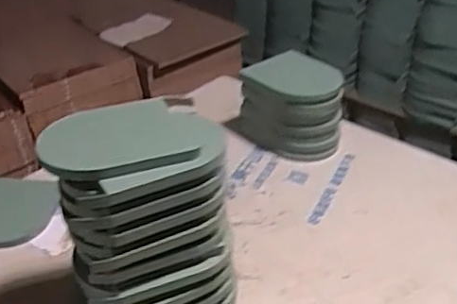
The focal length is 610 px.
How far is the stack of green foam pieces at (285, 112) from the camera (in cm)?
120.6
